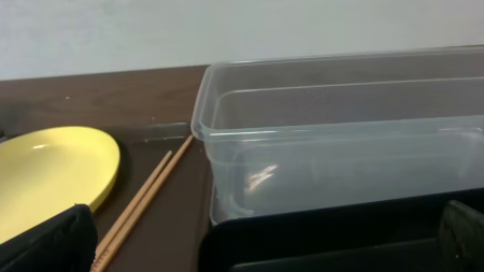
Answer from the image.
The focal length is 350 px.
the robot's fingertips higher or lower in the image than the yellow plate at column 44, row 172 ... lower
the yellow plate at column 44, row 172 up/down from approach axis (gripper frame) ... 15.5 cm down
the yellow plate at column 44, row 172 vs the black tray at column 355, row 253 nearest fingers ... black tray
